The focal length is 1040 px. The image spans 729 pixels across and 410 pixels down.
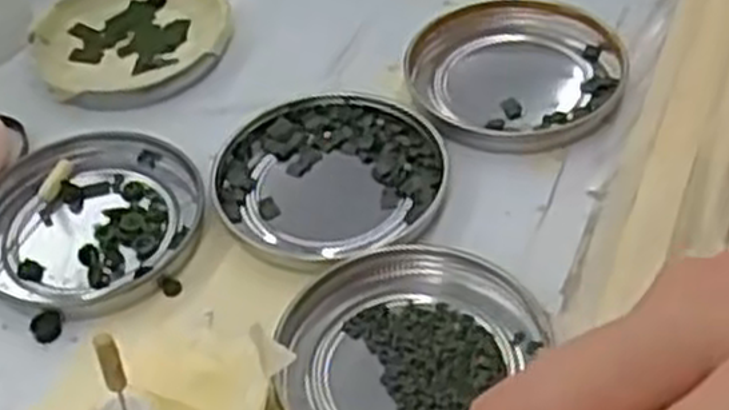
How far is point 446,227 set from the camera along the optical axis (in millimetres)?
338

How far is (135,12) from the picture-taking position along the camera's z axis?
43.9cm

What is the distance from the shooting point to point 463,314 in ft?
1.044

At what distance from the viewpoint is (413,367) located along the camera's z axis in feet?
0.995

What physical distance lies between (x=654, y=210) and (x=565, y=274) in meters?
0.036

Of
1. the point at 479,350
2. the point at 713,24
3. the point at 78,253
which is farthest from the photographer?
the point at 713,24

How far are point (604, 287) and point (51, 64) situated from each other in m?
0.236

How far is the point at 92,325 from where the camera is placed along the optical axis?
0.325 metres

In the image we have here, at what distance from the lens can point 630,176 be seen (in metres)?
0.349

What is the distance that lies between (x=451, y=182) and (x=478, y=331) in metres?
0.060

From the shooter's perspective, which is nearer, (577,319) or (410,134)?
(577,319)

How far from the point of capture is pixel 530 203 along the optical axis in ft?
1.149

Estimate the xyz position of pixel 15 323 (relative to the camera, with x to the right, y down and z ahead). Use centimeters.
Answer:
(-11.1, 3.8, 32.7)

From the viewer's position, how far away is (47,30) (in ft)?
1.418

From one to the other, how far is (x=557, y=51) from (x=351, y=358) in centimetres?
16.4

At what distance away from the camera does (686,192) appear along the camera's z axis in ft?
1.108

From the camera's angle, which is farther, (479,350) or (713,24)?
(713,24)

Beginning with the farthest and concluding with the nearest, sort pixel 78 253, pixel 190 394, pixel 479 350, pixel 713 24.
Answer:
1. pixel 713 24
2. pixel 78 253
3. pixel 479 350
4. pixel 190 394

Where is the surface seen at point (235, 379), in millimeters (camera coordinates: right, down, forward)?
(-33, 45, 268)

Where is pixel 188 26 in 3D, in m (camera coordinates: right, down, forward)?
(-0.073, -0.075, 0.433)

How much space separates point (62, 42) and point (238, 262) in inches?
5.98

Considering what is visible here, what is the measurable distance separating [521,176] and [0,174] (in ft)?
0.603
